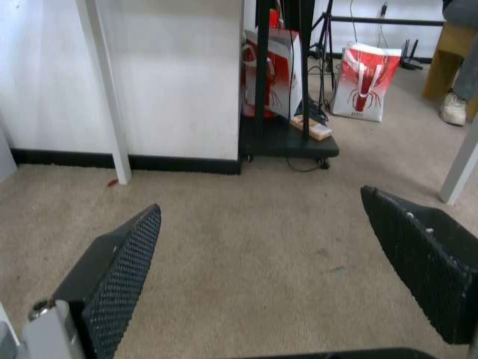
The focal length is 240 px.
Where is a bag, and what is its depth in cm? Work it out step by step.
Position in the image: (367, 70)
Endpoints: (339, 75), (388, 86)
Size in pixels = sqrt((388 - 339)**2 + (86 - 75)**2) = 50 px
Physical size ~ 27.3 cm
Depth = focal length * physical size / size in pixels = 240 * 27.3 / 50 = 131.0 cm
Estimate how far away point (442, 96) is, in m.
1.83
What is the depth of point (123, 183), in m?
0.92
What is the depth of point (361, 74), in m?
1.36
